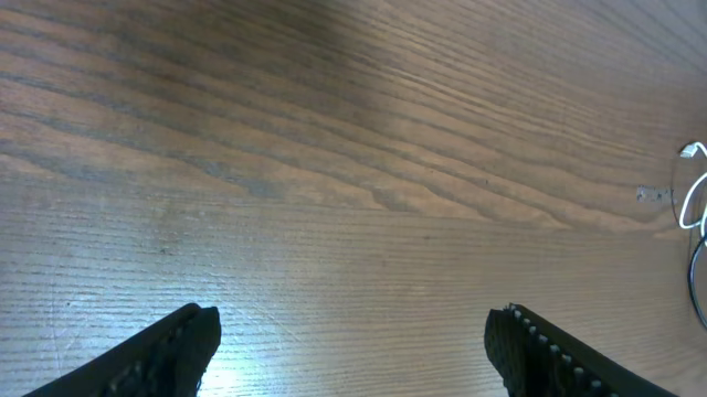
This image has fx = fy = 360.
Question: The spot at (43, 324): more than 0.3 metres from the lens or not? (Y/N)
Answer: N

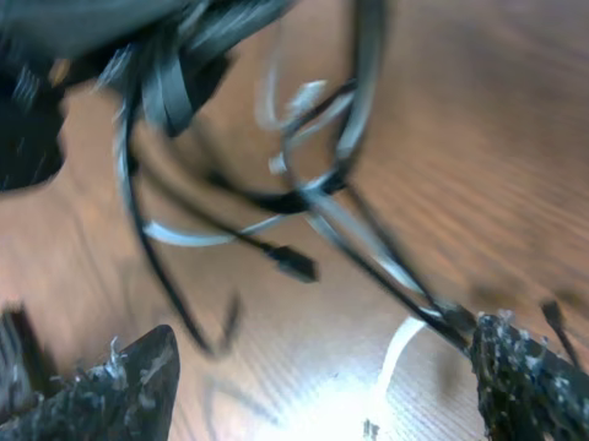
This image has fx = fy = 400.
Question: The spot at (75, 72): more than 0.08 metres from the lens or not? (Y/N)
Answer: Y

